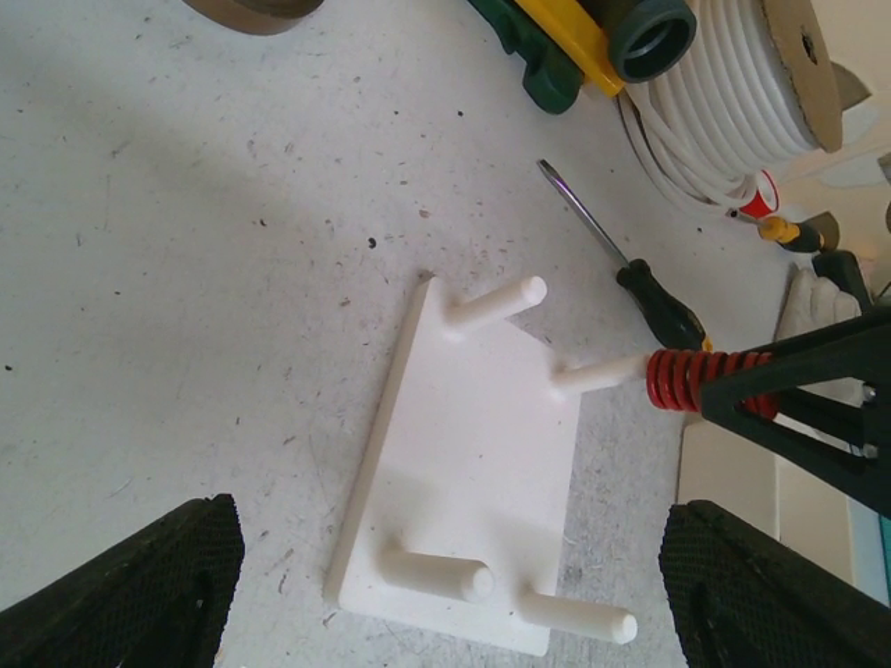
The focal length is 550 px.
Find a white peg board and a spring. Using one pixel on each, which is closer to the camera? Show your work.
White peg board: at (474, 459), depth ≈ 26.5 cm
Spring: at (692, 377), depth ≈ 22.9 cm
Comparison: 22.9 < 26.5
Closer to the camera: spring
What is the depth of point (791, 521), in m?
0.40
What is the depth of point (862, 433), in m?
0.19
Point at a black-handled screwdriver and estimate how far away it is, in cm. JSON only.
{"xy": [661, 305], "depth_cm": 39.8}
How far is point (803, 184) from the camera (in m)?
0.65
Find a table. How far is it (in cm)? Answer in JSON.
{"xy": [210, 279], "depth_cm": 22.3}
